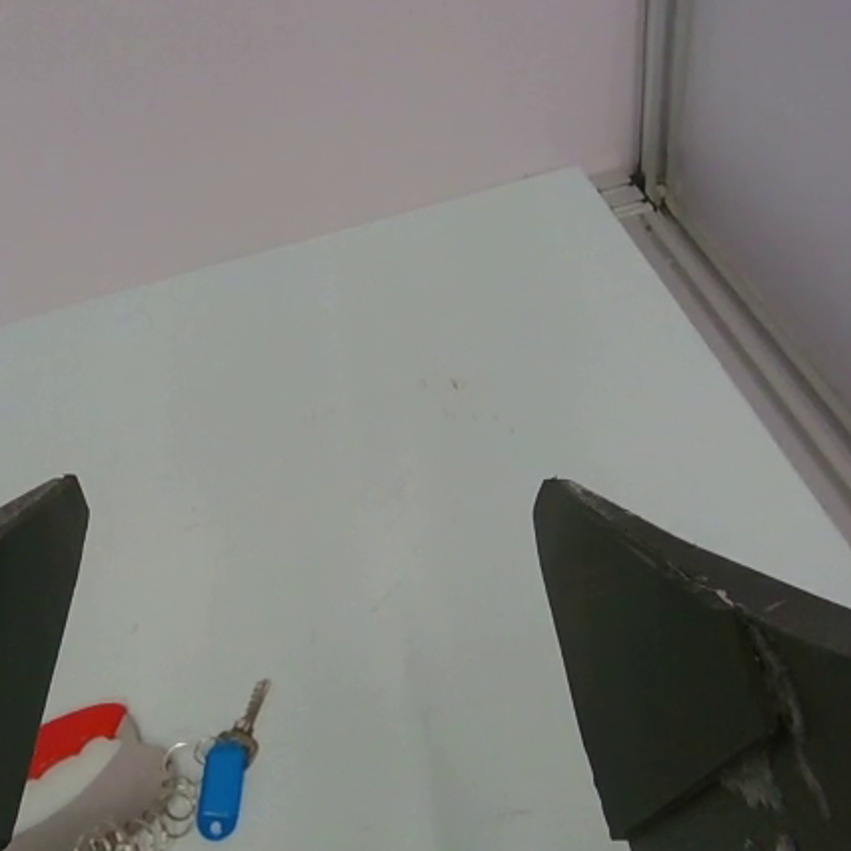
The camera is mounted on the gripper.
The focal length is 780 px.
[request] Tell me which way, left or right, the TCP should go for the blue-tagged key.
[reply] Looks like left.
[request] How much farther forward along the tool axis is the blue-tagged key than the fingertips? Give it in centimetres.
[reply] That'd be 3.9 centimeters.
